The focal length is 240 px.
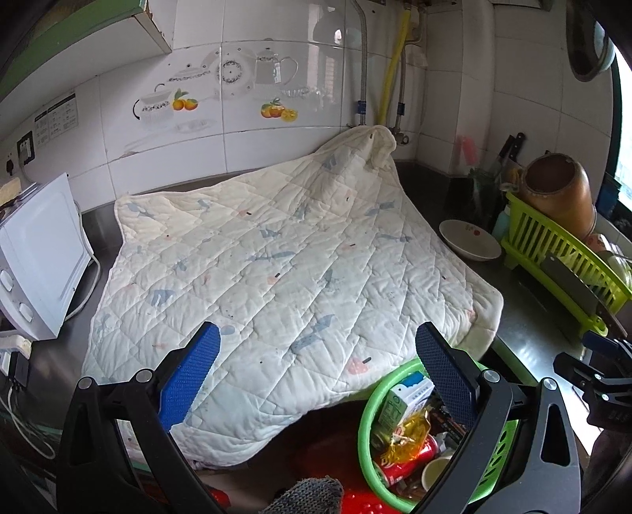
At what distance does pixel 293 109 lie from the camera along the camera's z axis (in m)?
0.559

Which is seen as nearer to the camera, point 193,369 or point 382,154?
point 193,369

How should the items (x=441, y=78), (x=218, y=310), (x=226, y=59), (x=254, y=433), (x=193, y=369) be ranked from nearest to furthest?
(x=193, y=369) < (x=254, y=433) < (x=218, y=310) < (x=226, y=59) < (x=441, y=78)

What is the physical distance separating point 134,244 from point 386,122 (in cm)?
79.8

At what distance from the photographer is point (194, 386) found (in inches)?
3.21

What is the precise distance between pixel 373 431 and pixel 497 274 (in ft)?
1.459

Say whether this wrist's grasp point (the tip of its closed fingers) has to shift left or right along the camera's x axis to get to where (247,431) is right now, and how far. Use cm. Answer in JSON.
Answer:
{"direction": "left", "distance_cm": 8.9}

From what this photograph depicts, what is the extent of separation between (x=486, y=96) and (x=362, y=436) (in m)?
1.006

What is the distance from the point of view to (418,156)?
784 millimetres

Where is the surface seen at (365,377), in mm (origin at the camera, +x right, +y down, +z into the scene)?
(63, 163, 293)

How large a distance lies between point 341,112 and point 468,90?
43.0 cm

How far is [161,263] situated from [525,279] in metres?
0.853

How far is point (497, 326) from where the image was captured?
33.5 cm

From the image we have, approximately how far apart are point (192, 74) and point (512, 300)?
89.1cm

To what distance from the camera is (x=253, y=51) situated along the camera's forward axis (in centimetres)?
42.7

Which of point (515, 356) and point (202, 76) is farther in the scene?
point (202, 76)

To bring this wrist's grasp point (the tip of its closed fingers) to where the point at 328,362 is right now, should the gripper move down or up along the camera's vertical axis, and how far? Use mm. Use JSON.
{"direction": "down", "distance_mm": 106}

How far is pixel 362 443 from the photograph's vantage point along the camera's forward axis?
237mm

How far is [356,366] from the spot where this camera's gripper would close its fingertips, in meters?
0.208

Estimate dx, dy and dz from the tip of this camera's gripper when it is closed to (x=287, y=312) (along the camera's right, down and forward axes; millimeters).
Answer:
(-47, 53, 239)

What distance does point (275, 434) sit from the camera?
277mm

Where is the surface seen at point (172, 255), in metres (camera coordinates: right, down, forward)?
(-0.324, -0.001, 0.472)

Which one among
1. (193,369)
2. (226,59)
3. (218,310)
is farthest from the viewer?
(226,59)

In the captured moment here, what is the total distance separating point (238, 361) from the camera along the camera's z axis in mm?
293

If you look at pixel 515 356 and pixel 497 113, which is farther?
pixel 497 113

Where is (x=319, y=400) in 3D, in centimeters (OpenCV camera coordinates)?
(0.2, 18.6, 27.3)

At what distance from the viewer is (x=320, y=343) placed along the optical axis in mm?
324
